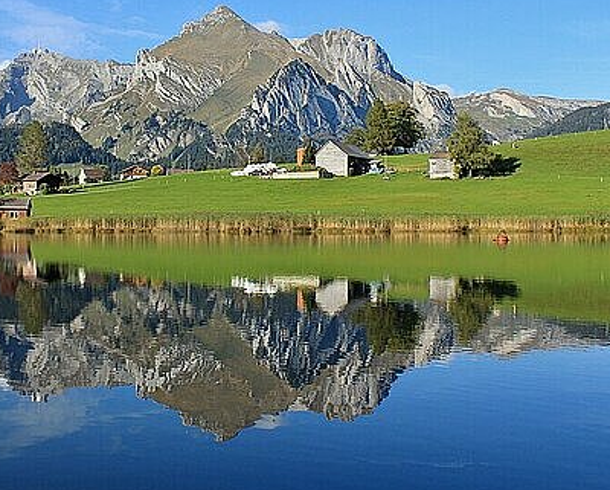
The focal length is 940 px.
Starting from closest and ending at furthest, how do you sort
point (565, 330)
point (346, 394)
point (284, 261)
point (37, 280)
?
point (346, 394) → point (565, 330) → point (37, 280) → point (284, 261)

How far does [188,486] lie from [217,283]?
41.6 meters

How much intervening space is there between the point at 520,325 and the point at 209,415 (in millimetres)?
20517

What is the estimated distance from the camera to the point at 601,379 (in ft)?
105

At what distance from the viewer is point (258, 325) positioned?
43748mm

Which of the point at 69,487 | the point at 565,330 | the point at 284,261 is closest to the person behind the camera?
the point at 69,487

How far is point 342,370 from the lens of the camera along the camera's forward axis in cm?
3292

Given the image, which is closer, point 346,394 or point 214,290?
point 346,394

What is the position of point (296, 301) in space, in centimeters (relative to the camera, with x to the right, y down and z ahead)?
(-47, 315, 5273)

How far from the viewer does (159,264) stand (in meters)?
75.6

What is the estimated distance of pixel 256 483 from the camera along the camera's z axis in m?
20.5

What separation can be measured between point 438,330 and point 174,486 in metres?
23.3

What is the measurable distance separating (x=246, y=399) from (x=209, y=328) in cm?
1419

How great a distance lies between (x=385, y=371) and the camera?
32670 millimetres

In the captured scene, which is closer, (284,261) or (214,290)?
(214,290)

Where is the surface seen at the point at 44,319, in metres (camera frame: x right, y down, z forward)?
(-12.58, 3.62, 45.42)

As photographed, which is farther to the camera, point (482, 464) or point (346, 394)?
point (346, 394)

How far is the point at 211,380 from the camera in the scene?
3140cm

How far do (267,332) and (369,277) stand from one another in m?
24.1

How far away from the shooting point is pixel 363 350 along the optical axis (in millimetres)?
37061

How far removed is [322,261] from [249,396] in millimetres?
47587

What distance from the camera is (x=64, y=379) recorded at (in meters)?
32.0

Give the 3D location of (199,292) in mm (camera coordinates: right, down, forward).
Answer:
(-6394, 2851, 56736)
